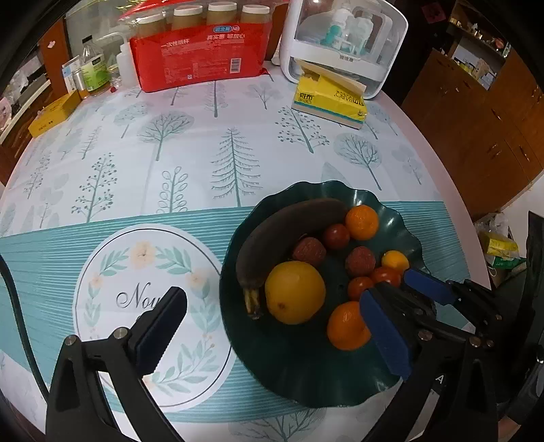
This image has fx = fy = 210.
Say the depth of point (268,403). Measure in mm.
Around 148 mm

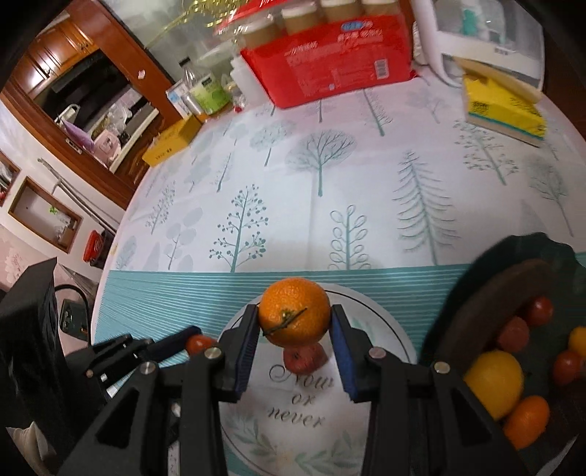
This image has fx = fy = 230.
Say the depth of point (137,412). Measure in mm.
Around 43 mm

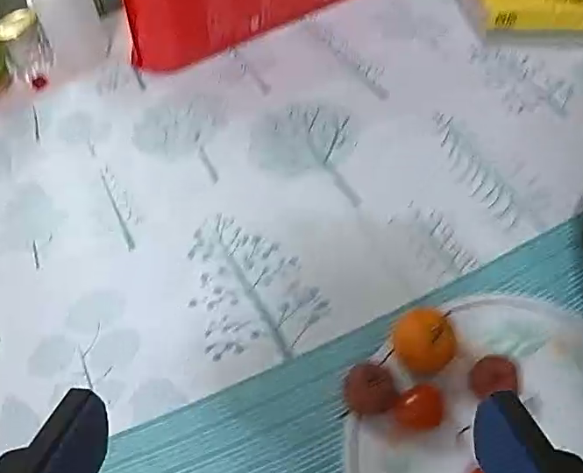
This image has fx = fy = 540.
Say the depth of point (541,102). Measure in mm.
Around 450 mm

